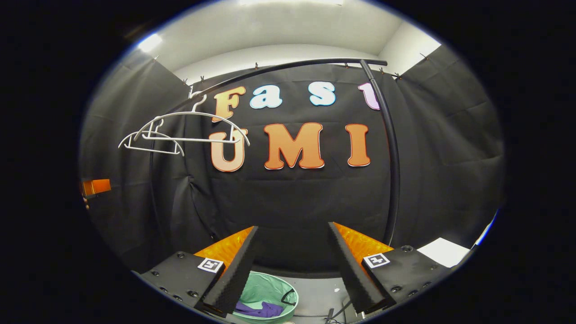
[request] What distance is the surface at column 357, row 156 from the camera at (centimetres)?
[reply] 87
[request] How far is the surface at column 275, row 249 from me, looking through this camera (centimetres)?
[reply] 94
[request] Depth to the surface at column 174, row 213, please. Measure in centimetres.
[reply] 76
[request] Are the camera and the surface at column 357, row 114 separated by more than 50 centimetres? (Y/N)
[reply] Y
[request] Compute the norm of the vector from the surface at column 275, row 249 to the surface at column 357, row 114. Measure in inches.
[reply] 51
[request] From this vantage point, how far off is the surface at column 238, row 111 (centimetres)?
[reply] 97
